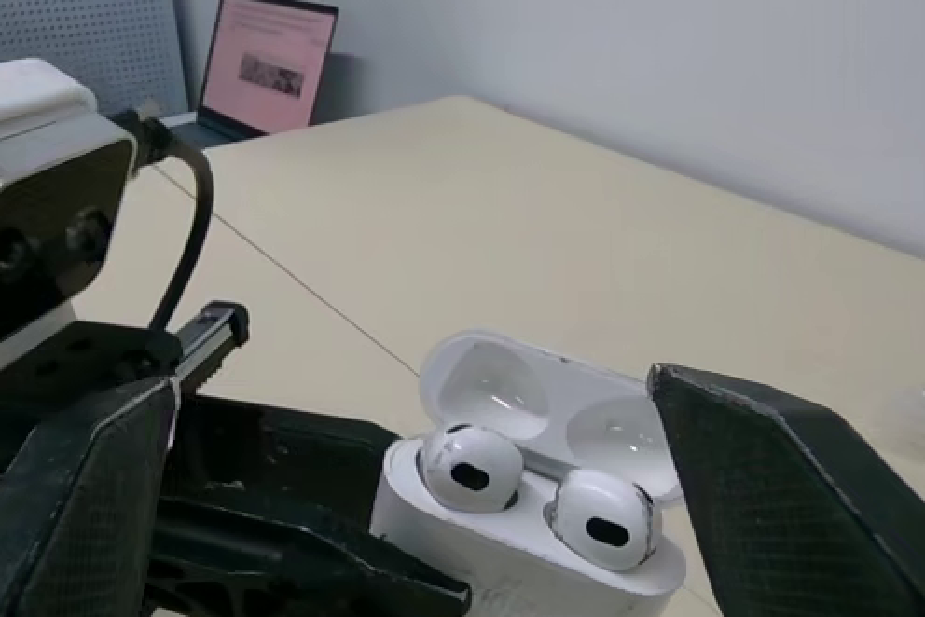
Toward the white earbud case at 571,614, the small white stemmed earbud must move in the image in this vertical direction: down.
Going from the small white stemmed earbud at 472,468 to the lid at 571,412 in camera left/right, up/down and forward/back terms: 2 centimeters right, 1 centimeter up and 1 centimeter forward.
